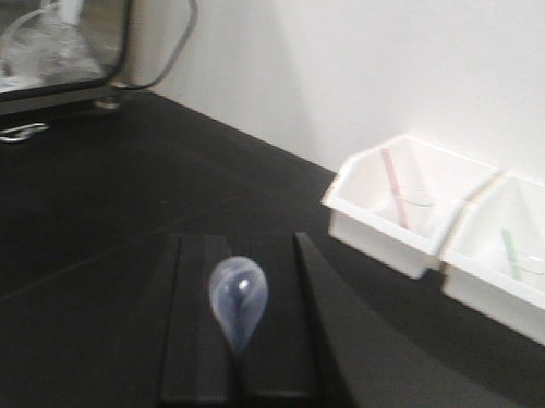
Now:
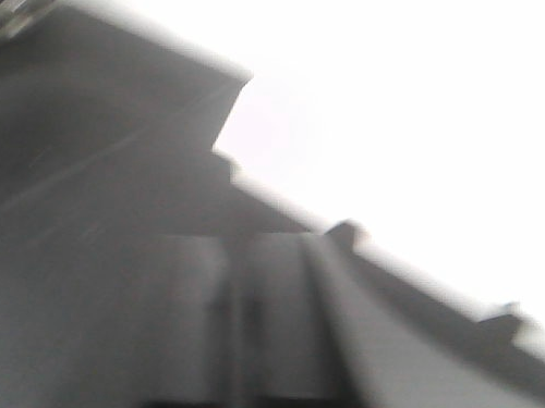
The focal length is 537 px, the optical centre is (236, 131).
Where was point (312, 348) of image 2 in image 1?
on the gripper
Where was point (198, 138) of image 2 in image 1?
[288, 197]
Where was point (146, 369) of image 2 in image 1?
on the gripper
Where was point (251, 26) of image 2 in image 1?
[320, 113]
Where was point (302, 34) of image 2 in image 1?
[367, 120]
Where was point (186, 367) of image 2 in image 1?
on the gripper
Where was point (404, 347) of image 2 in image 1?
on the gripper
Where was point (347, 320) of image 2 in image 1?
on the gripper
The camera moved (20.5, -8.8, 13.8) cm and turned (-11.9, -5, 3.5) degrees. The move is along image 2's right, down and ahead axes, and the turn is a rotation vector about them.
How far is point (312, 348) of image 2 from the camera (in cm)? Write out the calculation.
Match in image 1: it moves with the camera, so can't triangulate
Depth ≈ 7.9 cm
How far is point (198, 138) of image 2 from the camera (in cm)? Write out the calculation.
Match in image 1: (288, 197)
Lens distortion: small
Without the rotation = (288, 197) rotated by (11.9, 5, -3.5) degrees = (336, 80)
Parallax in x = 336 - 198 = 138 px
Pixels from centre = 336 - 236 = 100 px
Depth = (focal length × move right - pixels from centre × move ahead) / parallax = (537 × 20.5 - 100 × 13.8) / 138 = (11008.5 - 1380) / 138 = 9628.5 / 138 = 69.8 cm
